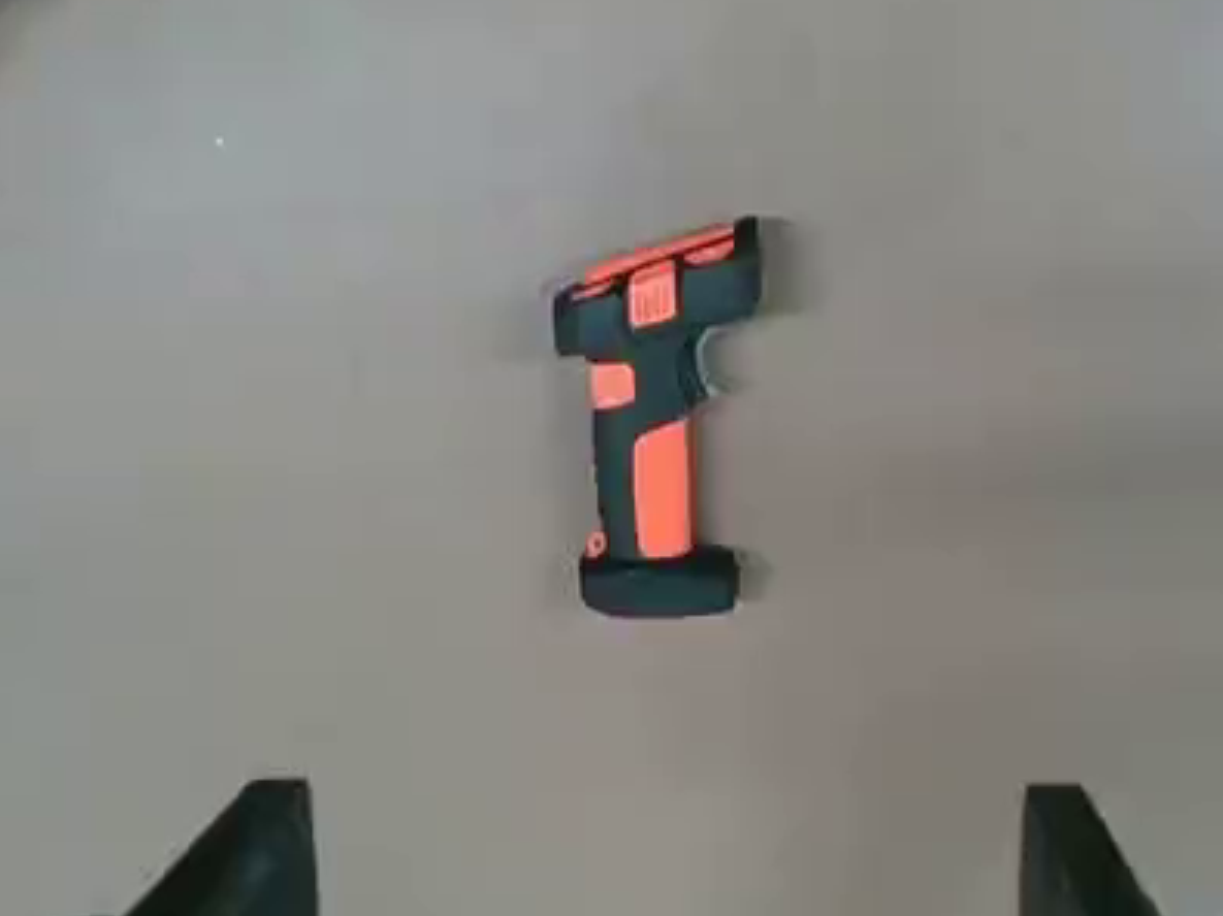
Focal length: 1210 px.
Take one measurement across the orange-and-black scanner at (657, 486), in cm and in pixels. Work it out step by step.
True span ≈ 18.6 cm
Opposite edges: (657, 246), (657, 617)
Span in pixels = 617 - 246 = 371 px
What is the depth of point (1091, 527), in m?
0.612
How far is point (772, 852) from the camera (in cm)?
64.7
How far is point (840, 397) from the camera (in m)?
0.605
